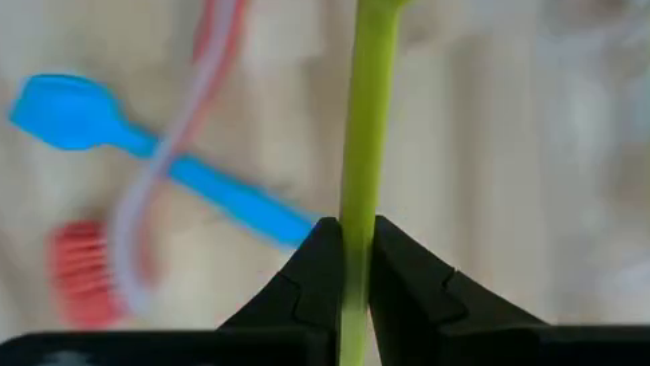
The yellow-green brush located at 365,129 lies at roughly 0.10 m from the camera.
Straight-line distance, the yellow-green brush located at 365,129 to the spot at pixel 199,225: 0.20 m.
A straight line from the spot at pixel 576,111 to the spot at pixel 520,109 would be 0.03 m long.
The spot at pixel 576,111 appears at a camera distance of 0.26 m.
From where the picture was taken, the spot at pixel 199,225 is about 0.27 m away.
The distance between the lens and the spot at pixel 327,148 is 0.26 m.
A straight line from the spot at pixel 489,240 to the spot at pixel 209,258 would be 0.18 m long.
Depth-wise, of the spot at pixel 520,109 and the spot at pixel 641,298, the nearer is the spot at pixel 520,109.
